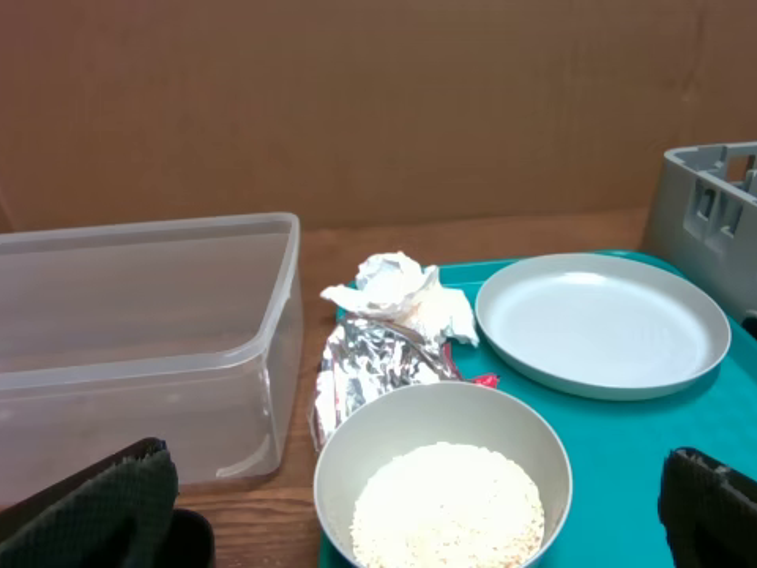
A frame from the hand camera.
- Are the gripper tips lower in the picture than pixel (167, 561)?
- no
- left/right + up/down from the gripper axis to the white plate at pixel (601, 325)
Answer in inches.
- right by 5.8 in, then down by 5.5 in
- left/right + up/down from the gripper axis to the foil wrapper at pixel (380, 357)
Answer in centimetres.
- left by 2.5 cm, then down by 11.2 cm
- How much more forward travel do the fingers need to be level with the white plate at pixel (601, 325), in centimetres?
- 28.7 cm
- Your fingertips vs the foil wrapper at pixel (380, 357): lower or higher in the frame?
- lower
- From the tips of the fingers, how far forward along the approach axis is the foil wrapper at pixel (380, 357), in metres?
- 0.201 m
